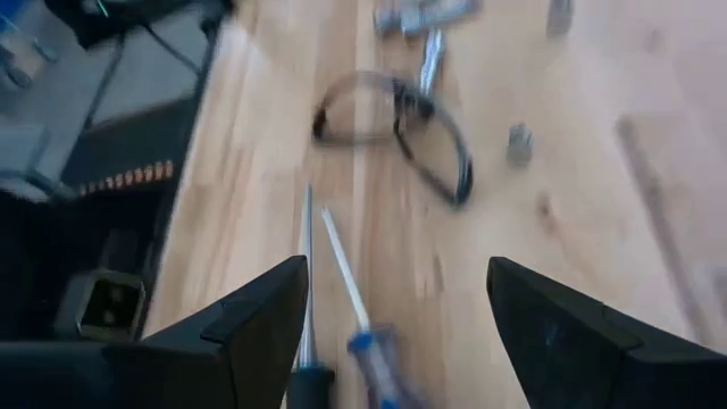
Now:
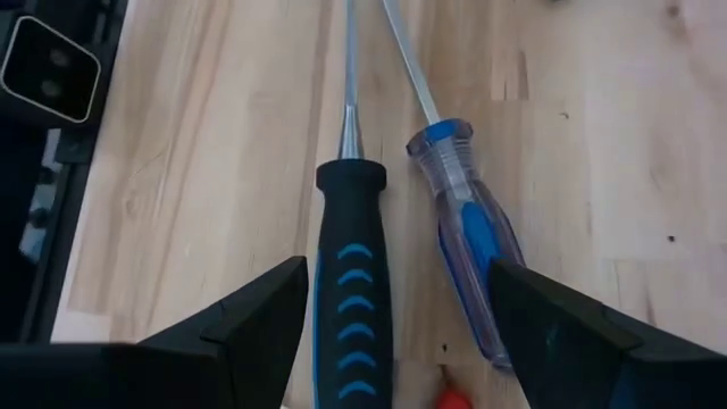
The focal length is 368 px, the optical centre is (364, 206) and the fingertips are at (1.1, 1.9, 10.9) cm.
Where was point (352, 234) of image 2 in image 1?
out of view
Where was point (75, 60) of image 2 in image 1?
[127, 293]
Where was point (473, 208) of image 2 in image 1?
[391, 403]
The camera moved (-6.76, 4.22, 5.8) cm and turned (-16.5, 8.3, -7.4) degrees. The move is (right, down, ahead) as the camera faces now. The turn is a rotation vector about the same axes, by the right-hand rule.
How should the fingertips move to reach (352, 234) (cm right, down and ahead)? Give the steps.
Match in image 1: out of view, so can't triangulate
Depth by eye: about 14.9 cm
Right of the camera = (x - centre x) * depth / focal length = (352 - 364) * 14.9 / 368 = -0.5 cm
Down from the camera = (y - centre y) * depth / focal length = (234 - 206) * 14.9 / 368 = 1.1 cm
Offset = (right, down, depth) - fingertips = (-0.5, 1.1, 14.9) - (1.1, 1.9, 10.9) = (-1.6, -0.8, 4.0) cm
Between the fingers? no
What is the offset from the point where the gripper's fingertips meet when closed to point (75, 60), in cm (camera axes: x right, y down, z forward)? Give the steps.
Match in image 1: (127, 293)
Lens distortion: small
With the camera's turn undone = (127, 293) rotated by (16.5, -8.3, 7.4) degrees = (44, 151)
Parallax in y = 151 - 60 = 91 px
Pixels from centre = 151 - 206 = -55 px
Depth = (focal length * move down - pixels from centre * move ahead) / parallax = (368 * 4.22 - (-55) * 5.8) / 91 = (1552.96 - (-319)) / 91 = 1871.96 / 91 = 20.6 cm
Right of the camera: about -16.5 cm
Down from the camera: about -8.2 cm
Offset = (right, down, depth) - fingertips = (-16.5, -8.2, 20.6) - (1.1, 1.9, 10.9) = (-17.6, -10.1, 9.7) cm
Between the fingers? no
